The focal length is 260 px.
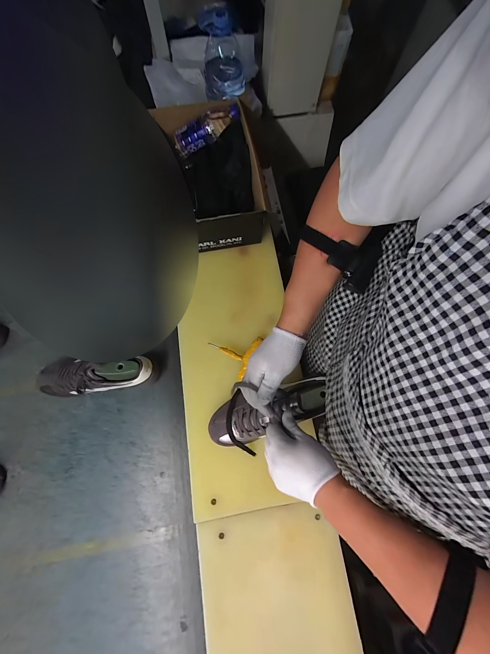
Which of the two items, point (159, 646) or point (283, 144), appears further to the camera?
point (283, 144)

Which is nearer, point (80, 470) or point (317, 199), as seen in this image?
point (317, 199)

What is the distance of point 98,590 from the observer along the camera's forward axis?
1.699ft

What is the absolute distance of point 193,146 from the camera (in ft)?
2.262

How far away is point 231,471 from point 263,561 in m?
0.173

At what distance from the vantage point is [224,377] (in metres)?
0.592

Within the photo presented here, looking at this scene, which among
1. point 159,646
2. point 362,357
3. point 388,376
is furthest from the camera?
point 159,646

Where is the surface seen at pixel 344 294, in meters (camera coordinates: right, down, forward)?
(0.174, -0.057, 0.448)

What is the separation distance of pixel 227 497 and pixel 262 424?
169 millimetres

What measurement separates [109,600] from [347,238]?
800 millimetres

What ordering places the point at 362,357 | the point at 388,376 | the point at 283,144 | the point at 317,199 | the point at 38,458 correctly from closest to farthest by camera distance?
the point at 388,376, the point at 362,357, the point at 317,199, the point at 38,458, the point at 283,144

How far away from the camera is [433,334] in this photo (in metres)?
0.214

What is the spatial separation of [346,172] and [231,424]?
44.9cm

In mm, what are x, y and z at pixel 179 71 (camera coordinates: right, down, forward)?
(-212, -821, 828)

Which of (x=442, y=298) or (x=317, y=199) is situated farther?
(x=317, y=199)

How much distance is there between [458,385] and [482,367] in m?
0.025

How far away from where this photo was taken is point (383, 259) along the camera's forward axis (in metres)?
0.390

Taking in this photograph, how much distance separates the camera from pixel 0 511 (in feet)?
1.810

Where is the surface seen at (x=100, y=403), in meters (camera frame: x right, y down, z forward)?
(-0.344, 0.182, 0.615)

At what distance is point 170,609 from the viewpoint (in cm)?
51.0

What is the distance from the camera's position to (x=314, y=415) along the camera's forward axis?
0.484 meters

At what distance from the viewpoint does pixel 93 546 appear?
21.00 inches

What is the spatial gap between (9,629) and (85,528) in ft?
0.691
